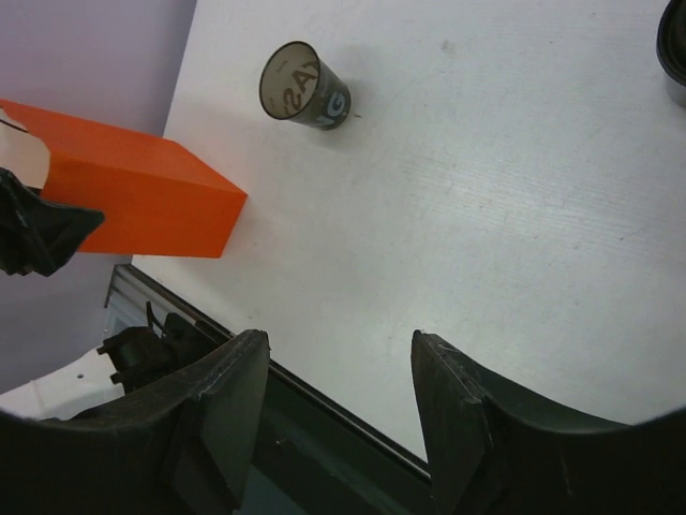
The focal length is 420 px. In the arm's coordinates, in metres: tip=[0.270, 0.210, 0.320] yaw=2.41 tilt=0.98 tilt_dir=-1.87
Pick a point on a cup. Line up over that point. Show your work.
Cup: pixel (301, 91)
Going straight down, the gripper lands at: (506, 272)
Error right in the picture ≈ -0.244 m
Error up in the picture ≈ 0.222 m
Picture right, in the arm's axes = (cos(yaw), sin(yaw)) = (cos(2.41), sin(2.41)) = (-0.744, 0.668)
Picture up, in the arm's axes = (-sin(yaw), cos(yaw)) = (-0.668, -0.744)
Move = error right × picture right + error up × picture up = -0.244 × (-0.744, 0.668) + 0.222 × (-0.668, -0.744) = (0.033, -0.328) m
New position = tip + move = (0.270, 0.210) + (0.033, -0.328) = (0.303, -0.118) m
Distance to move = √(0.033² + (-0.328)²) = 0.330 m
Lined up to begin with (within 0.02 m)? 0.330 ≥ 0.02, so no
